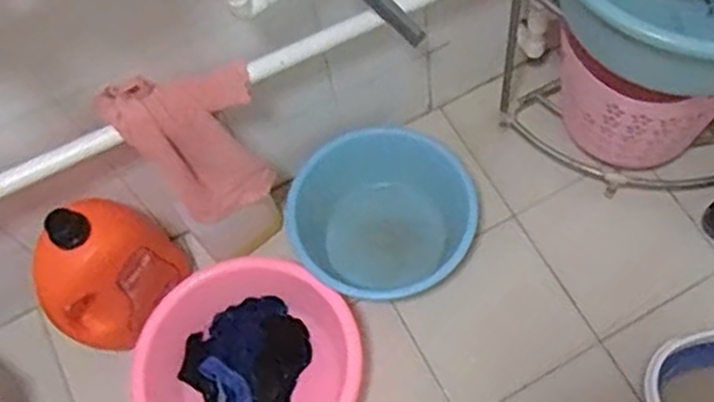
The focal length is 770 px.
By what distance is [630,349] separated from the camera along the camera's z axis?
138.4 cm

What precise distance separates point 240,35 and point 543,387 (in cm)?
81.8

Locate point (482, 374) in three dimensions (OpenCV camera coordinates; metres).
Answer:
(0.240, 0.329, 1.438)

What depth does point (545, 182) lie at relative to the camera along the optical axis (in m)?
1.555

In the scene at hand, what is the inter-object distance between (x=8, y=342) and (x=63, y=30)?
0.820 metres

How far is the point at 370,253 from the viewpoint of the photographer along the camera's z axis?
155.8 cm

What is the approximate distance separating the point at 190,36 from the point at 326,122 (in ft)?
1.345

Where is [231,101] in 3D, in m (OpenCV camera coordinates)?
(-0.191, -0.154, 1.204)

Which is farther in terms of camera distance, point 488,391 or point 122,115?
point 488,391

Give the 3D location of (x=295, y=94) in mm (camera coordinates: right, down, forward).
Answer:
(-109, -192, 1403)

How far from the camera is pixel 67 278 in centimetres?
128.1

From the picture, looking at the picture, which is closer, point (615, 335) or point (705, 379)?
point (705, 379)

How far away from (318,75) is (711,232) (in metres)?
0.838

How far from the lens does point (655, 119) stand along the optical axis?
4.169 ft

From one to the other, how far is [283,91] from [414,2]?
11.84 inches

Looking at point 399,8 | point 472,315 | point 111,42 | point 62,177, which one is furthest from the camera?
point 472,315

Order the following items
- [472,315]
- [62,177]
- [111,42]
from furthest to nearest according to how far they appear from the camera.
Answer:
[472,315] → [62,177] → [111,42]

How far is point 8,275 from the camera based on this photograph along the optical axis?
59.43 inches

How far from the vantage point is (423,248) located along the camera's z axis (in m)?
1.539

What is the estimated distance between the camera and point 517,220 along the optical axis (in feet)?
5.091

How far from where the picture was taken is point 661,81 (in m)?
1.197

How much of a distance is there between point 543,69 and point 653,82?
1.520 feet

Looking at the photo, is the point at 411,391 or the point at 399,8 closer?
the point at 399,8
